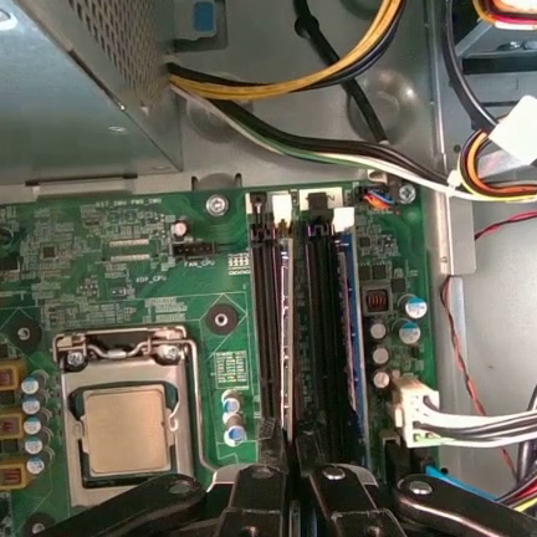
Input: What's the minimum gripper opening that fits around the square silver processor near <126, 440>, in inches?
Output: 1.2 inches
Input: Let me know the depth of the green main board. (Unit: inches)
Output: 7.4 inches
Input: How far does the square silver processor near <126, 440> lie from the point of view of this shot, in inches?
Output: 7.2 inches
